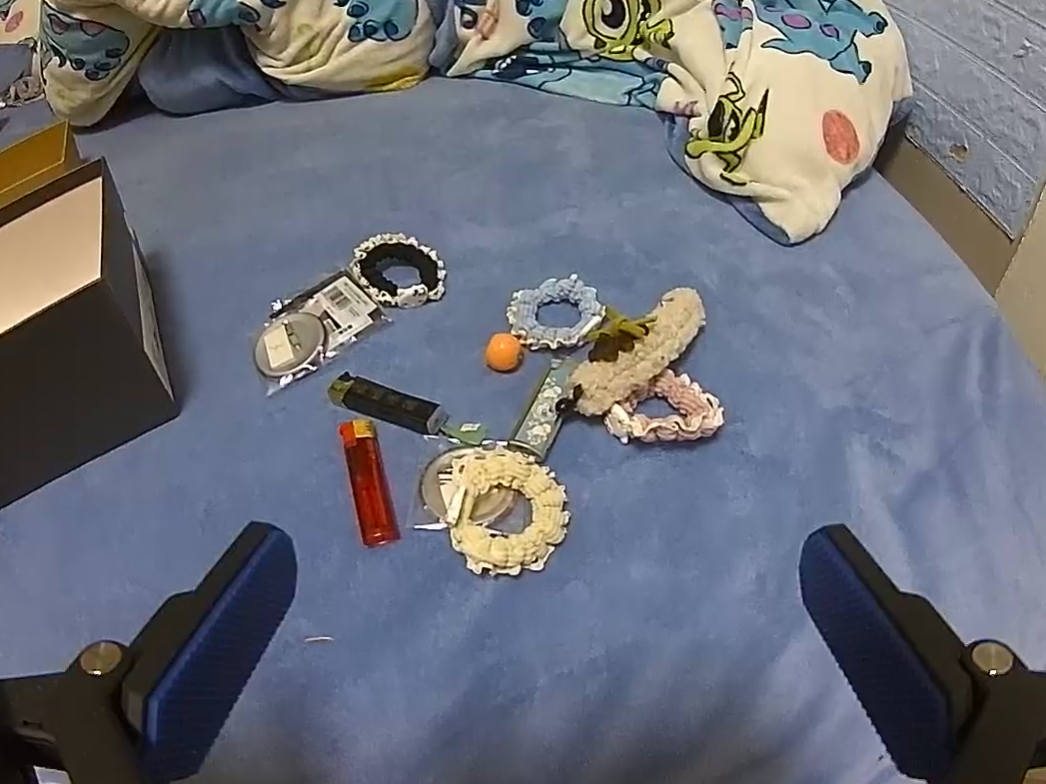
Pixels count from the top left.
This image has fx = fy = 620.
need width of the cream scrunchie at (487, 467) -> About 6.2 centimetres, judging by the image.
Which is closer: the orange ball, the red lighter? -> The closer one is the red lighter.
